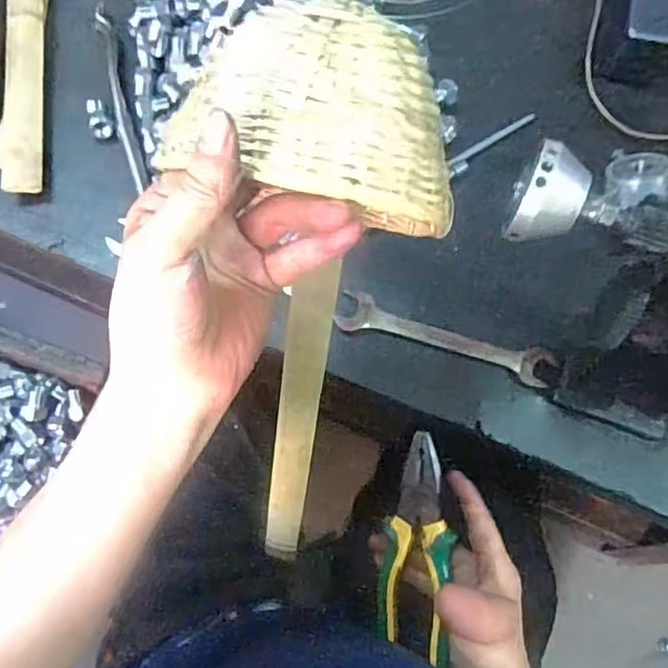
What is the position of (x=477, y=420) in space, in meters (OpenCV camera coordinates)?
(0.108, 0.070, 0.477)

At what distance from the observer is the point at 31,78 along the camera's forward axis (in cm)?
54.5

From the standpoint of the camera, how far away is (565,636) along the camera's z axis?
1087 mm

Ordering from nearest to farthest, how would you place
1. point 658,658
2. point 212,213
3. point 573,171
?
1. point 212,213
2. point 573,171
3. point 658,658

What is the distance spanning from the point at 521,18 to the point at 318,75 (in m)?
0.47

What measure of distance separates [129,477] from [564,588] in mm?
1087

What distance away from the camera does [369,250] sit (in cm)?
51.6

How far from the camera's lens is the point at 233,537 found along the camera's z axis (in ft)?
1.79

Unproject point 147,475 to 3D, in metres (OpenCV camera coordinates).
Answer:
(-0.084, 0.064, 0.255)

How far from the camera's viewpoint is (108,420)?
250mm

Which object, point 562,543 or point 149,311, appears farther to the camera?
point 562,543

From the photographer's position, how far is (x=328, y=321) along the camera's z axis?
15.93 inches

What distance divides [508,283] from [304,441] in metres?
0.21

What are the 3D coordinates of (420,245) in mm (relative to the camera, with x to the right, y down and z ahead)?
(68, -70, 519)

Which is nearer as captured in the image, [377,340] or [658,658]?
[377,340]

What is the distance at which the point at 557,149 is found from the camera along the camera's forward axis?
33.9cm

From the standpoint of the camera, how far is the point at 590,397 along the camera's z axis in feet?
1.59

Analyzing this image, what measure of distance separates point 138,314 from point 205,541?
0.36 m

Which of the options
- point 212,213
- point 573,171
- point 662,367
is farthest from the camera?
point 662,367

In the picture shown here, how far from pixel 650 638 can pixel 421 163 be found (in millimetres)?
1093

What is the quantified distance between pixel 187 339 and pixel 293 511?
0.31 metres

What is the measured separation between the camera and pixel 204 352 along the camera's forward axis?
24.3cm

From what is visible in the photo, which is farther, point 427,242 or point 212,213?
point 427,242
